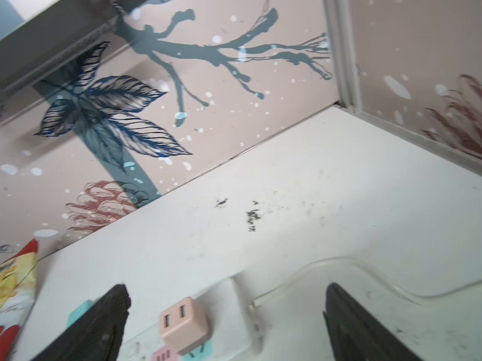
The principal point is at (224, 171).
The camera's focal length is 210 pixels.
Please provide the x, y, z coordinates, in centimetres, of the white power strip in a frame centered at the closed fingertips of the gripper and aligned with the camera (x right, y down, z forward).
[1.8, 9.5, 14.6]
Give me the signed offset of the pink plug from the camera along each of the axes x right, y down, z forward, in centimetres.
[-4.2, 14.1, 21.0]
